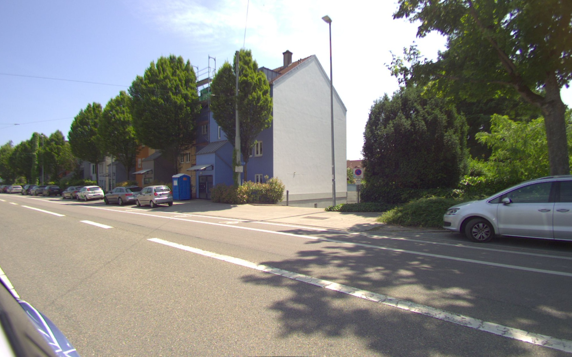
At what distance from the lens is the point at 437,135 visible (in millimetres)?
14490

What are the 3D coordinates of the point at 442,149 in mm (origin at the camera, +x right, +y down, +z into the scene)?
(7602, -1374, 14571)

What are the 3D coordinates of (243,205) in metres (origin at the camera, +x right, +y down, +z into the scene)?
(-2.96, 1.81, 20.55)

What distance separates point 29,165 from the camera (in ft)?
196

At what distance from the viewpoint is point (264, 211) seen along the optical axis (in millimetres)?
17053

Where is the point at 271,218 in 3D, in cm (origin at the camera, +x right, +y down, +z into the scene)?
(-69, 181, 1384)

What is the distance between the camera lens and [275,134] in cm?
2396

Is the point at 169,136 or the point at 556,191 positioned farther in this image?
the point at 169,136

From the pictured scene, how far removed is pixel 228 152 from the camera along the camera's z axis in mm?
25687

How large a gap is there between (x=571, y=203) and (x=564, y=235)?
72 centimetres

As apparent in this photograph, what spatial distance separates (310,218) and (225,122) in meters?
11.8

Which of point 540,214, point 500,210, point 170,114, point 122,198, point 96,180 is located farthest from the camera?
point 96,180

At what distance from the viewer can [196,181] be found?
86.5 ft

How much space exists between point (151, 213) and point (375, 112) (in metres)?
13.7

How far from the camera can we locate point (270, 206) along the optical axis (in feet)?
70.1

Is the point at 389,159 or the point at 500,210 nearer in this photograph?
the point at 500,210

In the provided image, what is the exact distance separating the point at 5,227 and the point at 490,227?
1537cm

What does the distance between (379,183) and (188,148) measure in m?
22.6

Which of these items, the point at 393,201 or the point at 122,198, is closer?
the point at 393,201

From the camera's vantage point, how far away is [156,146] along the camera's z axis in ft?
88.4

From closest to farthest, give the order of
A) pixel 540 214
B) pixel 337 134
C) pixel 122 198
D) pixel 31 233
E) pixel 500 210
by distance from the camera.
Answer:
pixel 540 214 → pixel 500 210 → pixel 31 233 → pixel 122 198 → pixel 337 134

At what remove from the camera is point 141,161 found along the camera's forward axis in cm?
3996

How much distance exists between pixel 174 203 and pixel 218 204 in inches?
162
